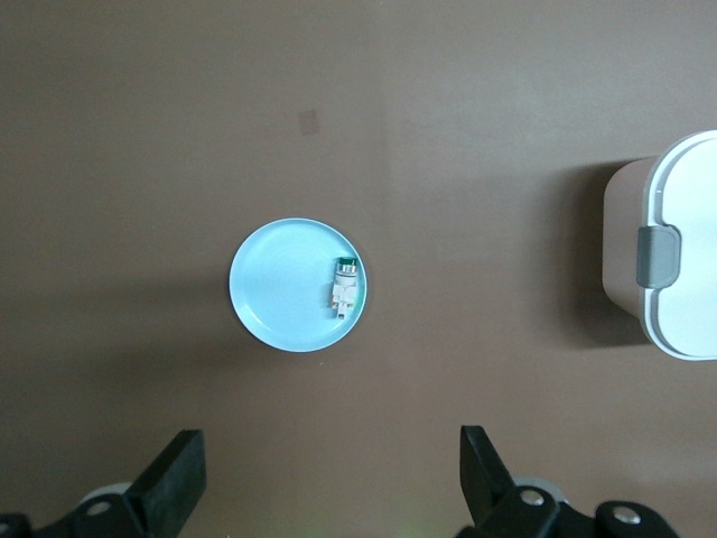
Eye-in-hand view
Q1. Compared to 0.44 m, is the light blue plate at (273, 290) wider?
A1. No

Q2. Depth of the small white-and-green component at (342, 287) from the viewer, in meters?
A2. Approx. 0.568 m

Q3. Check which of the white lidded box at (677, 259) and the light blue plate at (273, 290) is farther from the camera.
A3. The light blue plate

